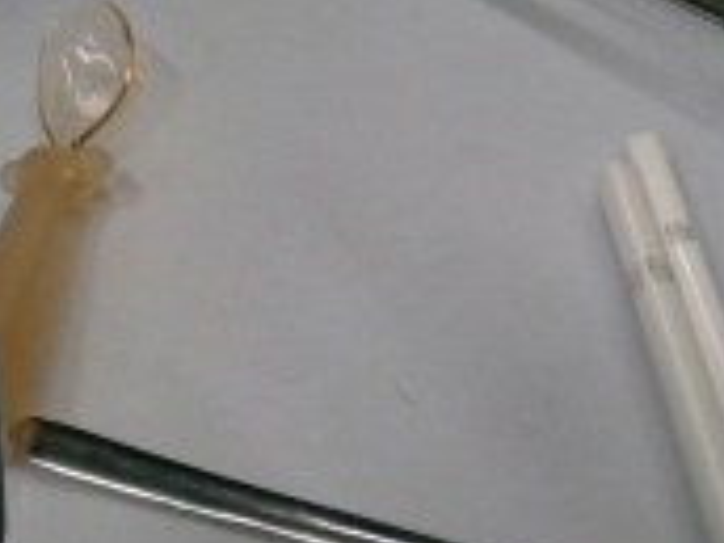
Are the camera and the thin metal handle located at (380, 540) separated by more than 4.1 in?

yes

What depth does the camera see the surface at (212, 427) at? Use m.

about 0.166 m

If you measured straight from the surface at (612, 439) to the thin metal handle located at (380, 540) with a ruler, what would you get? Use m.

about 0.042 m

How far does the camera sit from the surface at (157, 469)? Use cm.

about 16.0 cm

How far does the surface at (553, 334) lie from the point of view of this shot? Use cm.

about 16.9 cm

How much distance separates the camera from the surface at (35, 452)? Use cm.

about 16.6 cm

